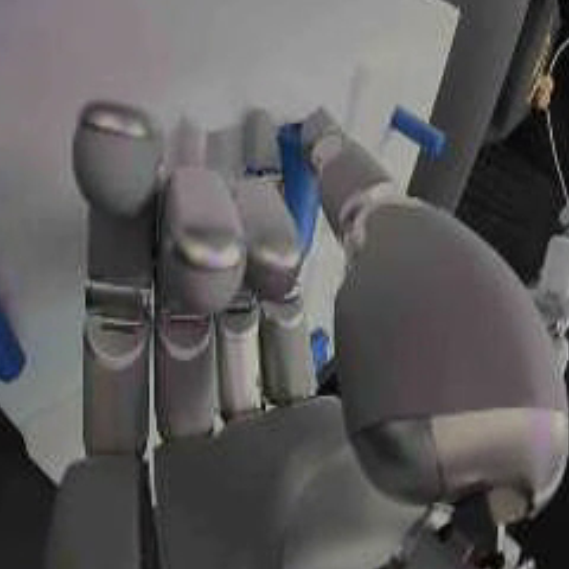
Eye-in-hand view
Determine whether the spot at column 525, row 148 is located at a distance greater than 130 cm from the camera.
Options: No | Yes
Yes
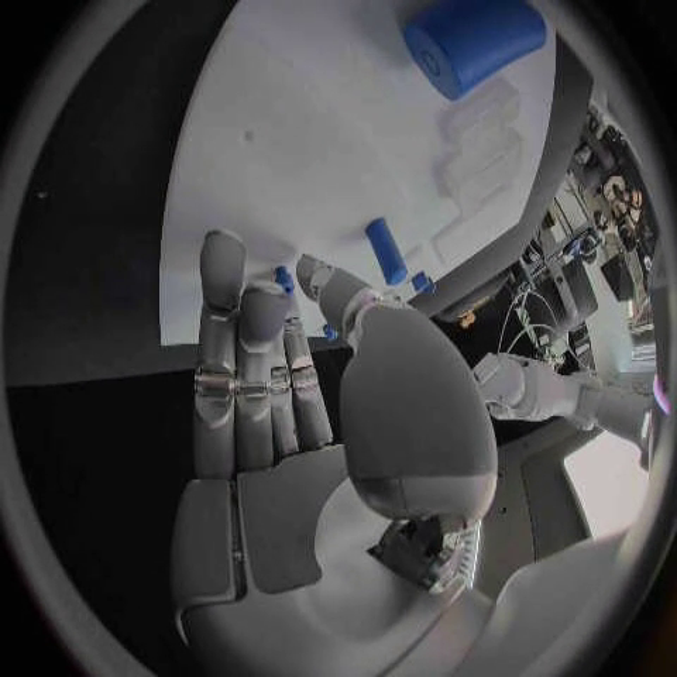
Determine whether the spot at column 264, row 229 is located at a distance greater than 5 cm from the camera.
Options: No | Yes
Yes
